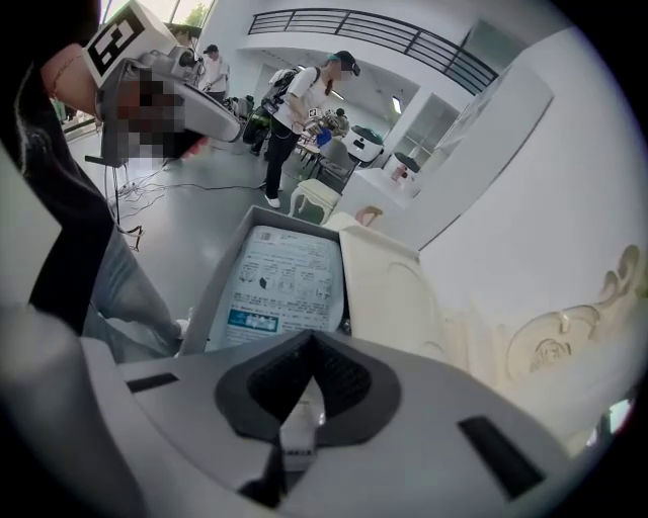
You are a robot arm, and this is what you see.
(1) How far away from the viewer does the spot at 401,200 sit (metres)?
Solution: 0.849
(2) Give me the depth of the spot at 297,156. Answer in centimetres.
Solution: 264.7
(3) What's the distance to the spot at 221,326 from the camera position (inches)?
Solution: 4.2
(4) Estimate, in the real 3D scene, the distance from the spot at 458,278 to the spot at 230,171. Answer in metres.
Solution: 2.273
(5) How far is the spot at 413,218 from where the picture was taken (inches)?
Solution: 30.1
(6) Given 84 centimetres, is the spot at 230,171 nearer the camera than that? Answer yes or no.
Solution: no
